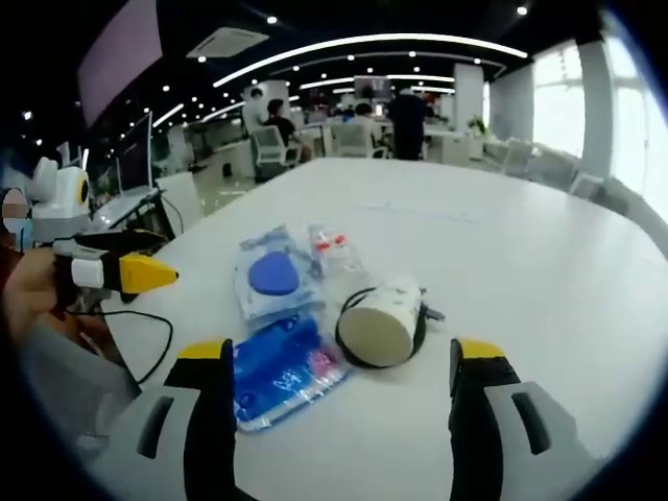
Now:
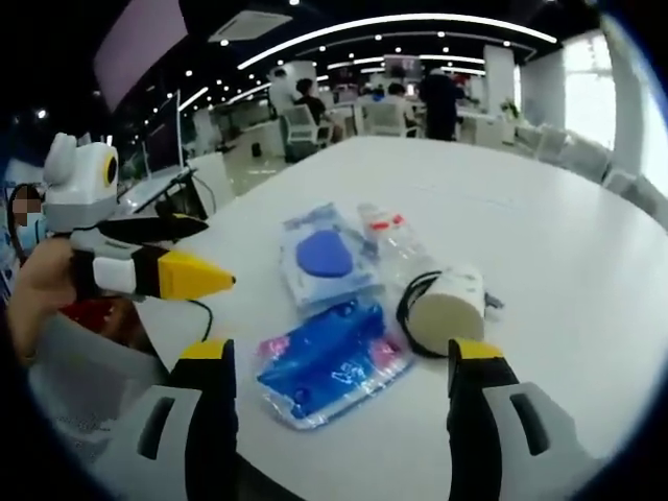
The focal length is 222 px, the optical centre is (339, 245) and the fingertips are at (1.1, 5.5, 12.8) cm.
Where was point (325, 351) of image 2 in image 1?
[268, 361]
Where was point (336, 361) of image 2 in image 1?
[278, 370]
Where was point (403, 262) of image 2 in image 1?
[344, 279]
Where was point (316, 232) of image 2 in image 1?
[268, 253]
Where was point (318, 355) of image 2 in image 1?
[262, 364]
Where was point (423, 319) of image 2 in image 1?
[351, 332]
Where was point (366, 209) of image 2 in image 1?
[315, 230]
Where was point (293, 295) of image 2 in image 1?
[243, 311]
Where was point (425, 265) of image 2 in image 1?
[363, 282]
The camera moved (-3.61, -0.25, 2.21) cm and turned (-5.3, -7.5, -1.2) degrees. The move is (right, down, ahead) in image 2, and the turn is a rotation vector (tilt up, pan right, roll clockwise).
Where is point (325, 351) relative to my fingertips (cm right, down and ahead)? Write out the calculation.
Match in image 1: (268, 361)
Lens distortion: too large to triangulate
Depth: about 19.6 cm
Right of the camera: about -1.3 cm
Down from the camera: about 10.2 cm
From the fingertips = (right, down, depth) - fingertips = (-1.3, 10.2, 19.6) - (1.1, 5.5, 12.8) = (-2.4, 4.7, 6.8) cm
Between the fingers? no
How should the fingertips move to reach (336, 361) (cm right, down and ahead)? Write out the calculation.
Match in image 1: (278, 370)
Lens distortion: too large to triangulate
Depth: about 18.9 cm
Right of the camera: about -0.3 cm
Down from the camera: about 10.9 cm
From the fingertips = (right, down, depth) - fingertips = (-0.3, 10.9, 18.9) - (1.1, 5.5, 12.8) = (-1.4, 5.4, 6.1) cm
Between the fingers? no
